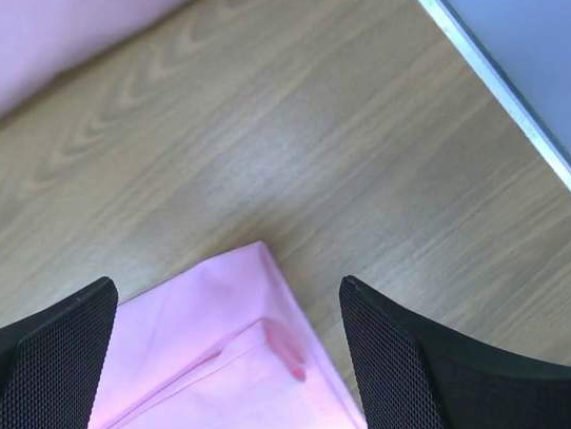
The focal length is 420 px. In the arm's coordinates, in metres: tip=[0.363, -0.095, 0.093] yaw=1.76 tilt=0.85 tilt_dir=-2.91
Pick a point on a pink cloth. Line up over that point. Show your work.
Pink cloth: pixel (221, 388)
Where the gripper would land: (238, 264)
Offset right in the picture ~ -0.011 m
Offset up in the picture ~ -0.069 m
Picture right, in the arm's axes = (cos(yaw), sin(yaw)) = (cos(1.76), sin(1.76)) = (-0.188, 0.982)
Picture up, in the arm's axes = (-sin(yaw), cos(yaw)) = (-0.982, -0.188)
Move = offset right * picture right + offset up * picture up = -0.011 * (-0.188, 0.982) + (-0.069) * (-0.982, -0.188) = (0.070, 0.002) m
Goal = tip + move = (0.363, -0.095) + (0.070, 0.002) = (0.433, -0.093) m
Distance to move = sqrt(0.070**2 + 0.002**2) = 0.070 m
Already lined up (within 0.02 m)? 0.070 >= 0.02, so no
